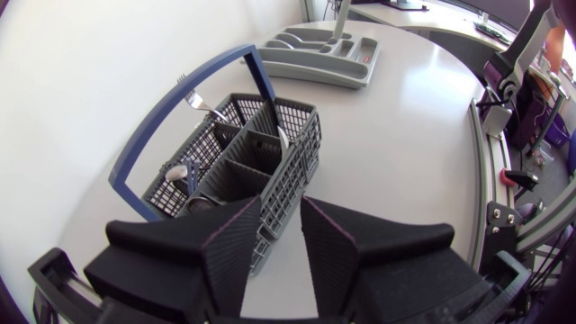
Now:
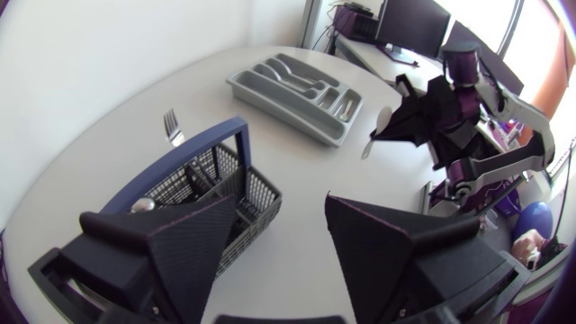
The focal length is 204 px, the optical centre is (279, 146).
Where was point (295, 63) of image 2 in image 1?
[304, 32]
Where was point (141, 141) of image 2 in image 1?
[173, 136]
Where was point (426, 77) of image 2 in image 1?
[437, 17]
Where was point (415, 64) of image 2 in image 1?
[424, 8]
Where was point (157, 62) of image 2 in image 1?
[175, 70]
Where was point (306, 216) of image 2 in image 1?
[350, 156]
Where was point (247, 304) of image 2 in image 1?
[298, 268]
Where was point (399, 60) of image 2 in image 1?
[407, 9]
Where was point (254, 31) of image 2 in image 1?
[258, 21]
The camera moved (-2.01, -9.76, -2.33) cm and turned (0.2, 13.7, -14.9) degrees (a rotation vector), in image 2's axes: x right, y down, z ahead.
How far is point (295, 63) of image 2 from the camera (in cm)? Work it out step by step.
Same point in image 1: (304, 32)
Lens distortion: too large to triangulate
Depth ~ 69.4 cm
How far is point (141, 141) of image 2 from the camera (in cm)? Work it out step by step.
Same point in image 1: (173, 136)
Lens distortion: too large to triangulate
Depth ~ 42.8 cm
